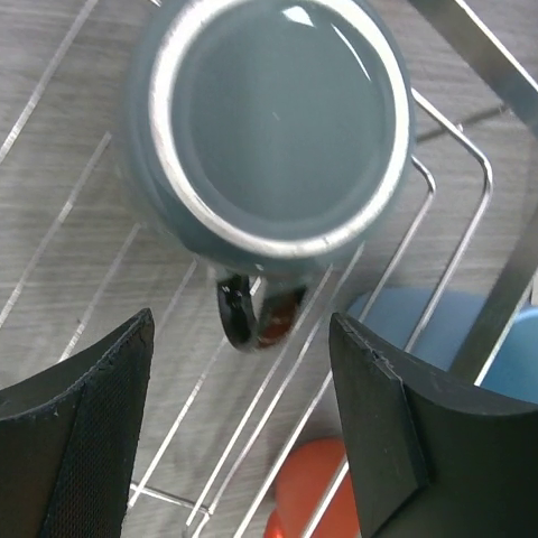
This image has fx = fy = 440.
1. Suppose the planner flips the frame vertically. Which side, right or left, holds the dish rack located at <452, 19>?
right
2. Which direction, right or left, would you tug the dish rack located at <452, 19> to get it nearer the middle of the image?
left
